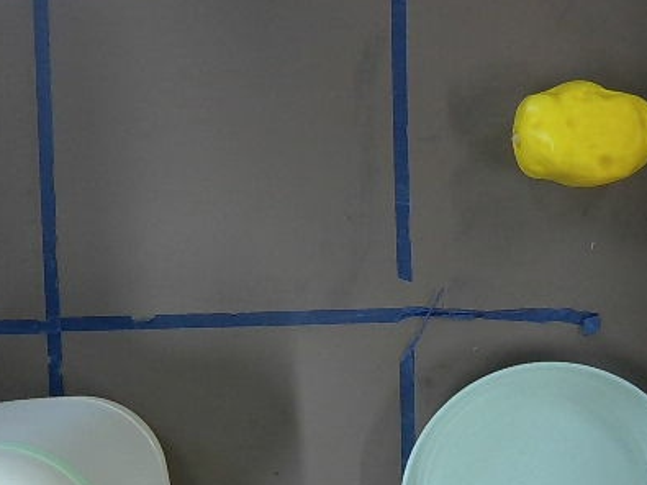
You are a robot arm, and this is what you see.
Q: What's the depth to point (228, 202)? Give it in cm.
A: 53.1
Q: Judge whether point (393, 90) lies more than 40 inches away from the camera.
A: no
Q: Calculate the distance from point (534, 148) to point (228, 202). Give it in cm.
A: 20.8
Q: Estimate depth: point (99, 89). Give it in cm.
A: 53.3
